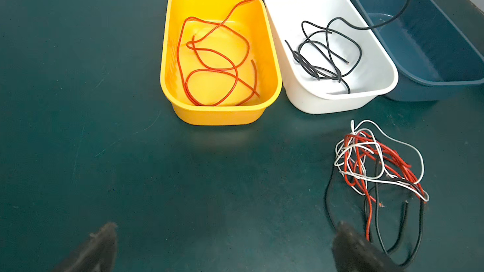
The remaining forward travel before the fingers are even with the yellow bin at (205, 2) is 15.3 in.
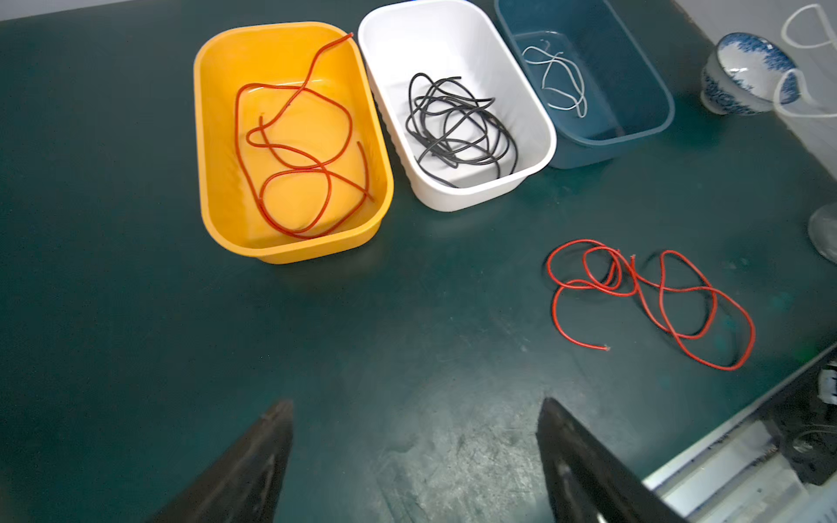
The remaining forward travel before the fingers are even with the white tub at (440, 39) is 16.0 in.
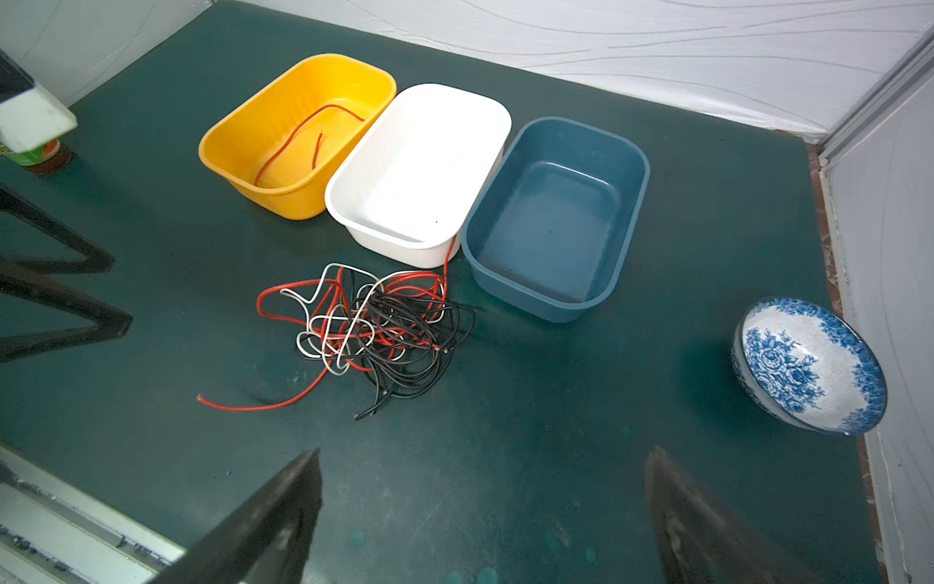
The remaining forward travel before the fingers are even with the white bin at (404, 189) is 15.5 in.
